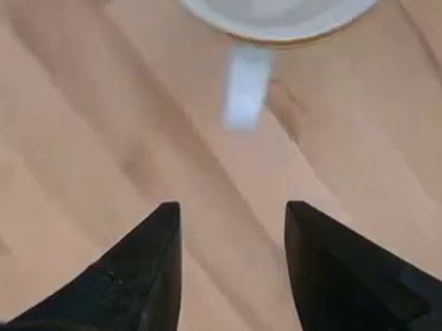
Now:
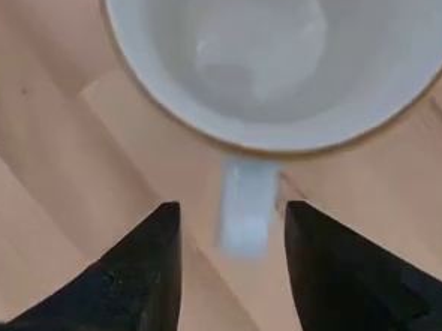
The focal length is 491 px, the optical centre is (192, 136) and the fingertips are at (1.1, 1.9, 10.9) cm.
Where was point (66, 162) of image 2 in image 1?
[93, 67]
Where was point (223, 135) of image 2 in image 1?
[229, 28]
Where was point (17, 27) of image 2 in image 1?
out of view
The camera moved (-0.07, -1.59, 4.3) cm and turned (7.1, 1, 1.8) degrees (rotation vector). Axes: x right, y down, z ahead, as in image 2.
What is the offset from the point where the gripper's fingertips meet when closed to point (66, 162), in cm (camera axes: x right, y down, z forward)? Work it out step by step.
Same point in image 1: (93, 67)
Lens distortion: small
Without the rotation = (93, 67) rotated by (-7.1, -1, -1.8) degrees = (84, 131)
Shift in y = 131 - 162 = -31 px
Pixels from centre = 131 - 136 = -5 px
Depth = (focal length * move down - pixels from centre * move ahead) / shift = (491 * (-1.59) - (-5) * 4.3) / (-31) = (-780.69 - (-21.5)) / (-31) = -759.19 / (-31) = 24.5 cm
Right of the camera = (x - centre x) * depth / focal length = (66 - 192) * 24.5 / 491 = -6.3 cm
Down from the camera = (y - centre y) * depth / focal length = (162 - 136) * 24.5 / 491 = 1.3 cm
Offset = (right, down, depth) - fingertips = (-6.3, 1.3, 24.5) - (1.1, 1.9, 10.9) = (-7.4, -0.6, 13.6) cm
Between the fingers? no
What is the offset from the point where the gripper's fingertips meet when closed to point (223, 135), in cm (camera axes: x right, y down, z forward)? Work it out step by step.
Same point in image 1: (229, 28)
Lens distortion: small
Without the rotation = (229, 28) rotated by (-7.1, -1, -1.8) degrees = (217, 90)
Shift in y = 90 - 135 = -45 px
Pixels from centre = 90 - 136 = -46 px
Depth = (focal length * move down - pixels from centre * move ahead) / shift = (491 * (-1.59) - (-46) * 4.3) / (-45) = (-780.69 - (-197.8)) / (-45) = -582.89 / (-45) = 13.0 cm
Right of the camera = (x - centre x) * depth / focal length = (223 - 192) * 13.0 / 491 = 0.8 cm
Down from the camera = (y - centre y) * depth / focal length = (135 - 136) * 13.0 / 491 = 0.0 cm
Offset = (right, down, depth) - fingertips = (0.8, 0.0, 13.0) - (1.1, 1.9, 10.9) = (-0.3, -1.9, 2.1) cm
Between the fingers? no
